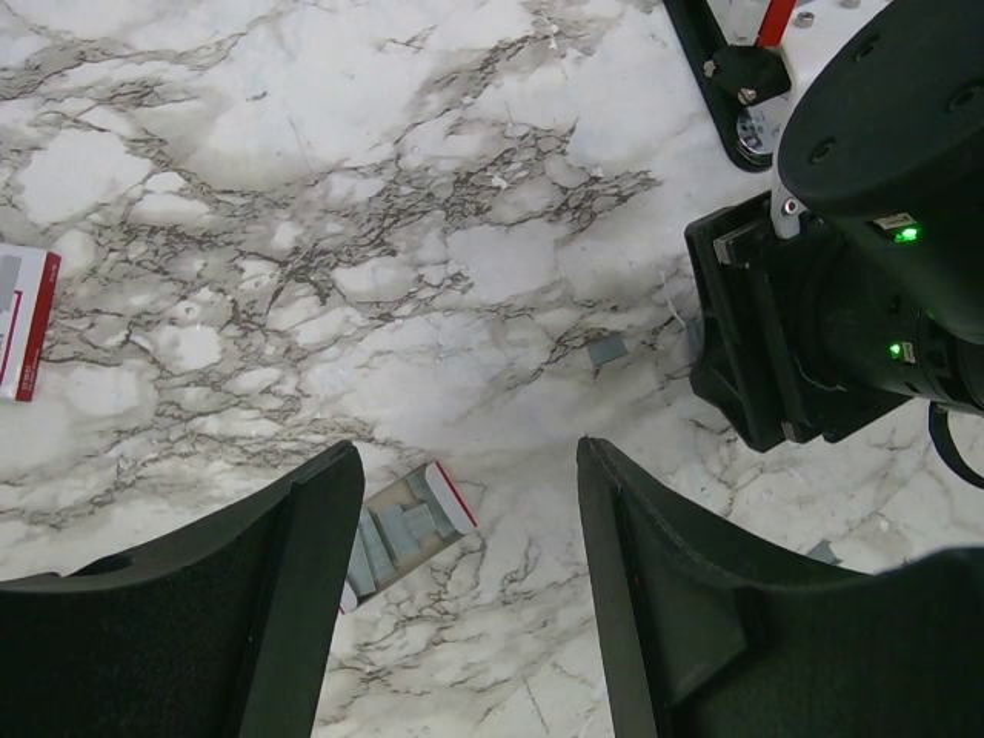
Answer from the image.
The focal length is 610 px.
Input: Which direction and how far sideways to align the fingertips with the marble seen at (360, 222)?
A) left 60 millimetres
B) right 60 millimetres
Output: A
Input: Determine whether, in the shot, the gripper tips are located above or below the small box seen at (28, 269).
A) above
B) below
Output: B
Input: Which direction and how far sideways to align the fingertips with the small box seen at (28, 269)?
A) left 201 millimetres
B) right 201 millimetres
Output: A
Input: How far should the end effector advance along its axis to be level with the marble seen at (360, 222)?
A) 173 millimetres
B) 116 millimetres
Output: A
